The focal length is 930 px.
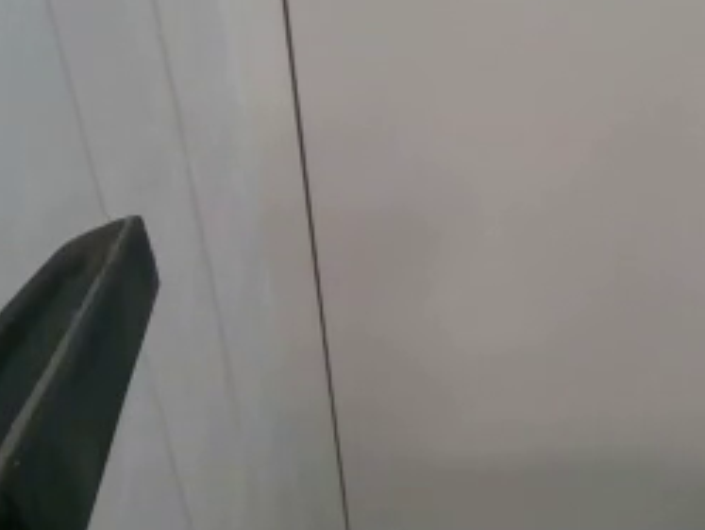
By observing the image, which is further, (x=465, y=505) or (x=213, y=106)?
(x=465, y=505)

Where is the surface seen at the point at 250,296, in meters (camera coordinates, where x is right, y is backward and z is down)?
(-0.057, -0.539, 0.018)

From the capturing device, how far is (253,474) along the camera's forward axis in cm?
54.9

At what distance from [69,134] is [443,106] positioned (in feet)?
0.88

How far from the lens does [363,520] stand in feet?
2.45

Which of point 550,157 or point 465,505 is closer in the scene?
point 550,157

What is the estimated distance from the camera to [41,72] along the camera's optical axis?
0.26m

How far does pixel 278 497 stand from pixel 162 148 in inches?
12.63

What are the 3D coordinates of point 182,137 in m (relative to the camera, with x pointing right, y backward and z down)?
(-0.070, -0.396, -0.053)

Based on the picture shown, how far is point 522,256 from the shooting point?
1.868 feet

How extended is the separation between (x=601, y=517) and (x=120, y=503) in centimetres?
49.1

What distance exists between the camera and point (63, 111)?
27.8cm

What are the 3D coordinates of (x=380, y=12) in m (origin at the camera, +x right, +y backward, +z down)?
(0.016, -0.480, -0.130)

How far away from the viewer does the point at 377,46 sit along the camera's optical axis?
1.613 ft

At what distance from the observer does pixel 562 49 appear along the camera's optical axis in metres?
0.48

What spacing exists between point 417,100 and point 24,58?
288 millimetres

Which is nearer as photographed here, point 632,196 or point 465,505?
point 632,196

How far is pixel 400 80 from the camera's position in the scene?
19.83 inches

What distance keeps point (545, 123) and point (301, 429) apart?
0.29m

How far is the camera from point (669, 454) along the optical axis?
66.8cm

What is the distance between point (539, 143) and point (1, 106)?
34.1 cm
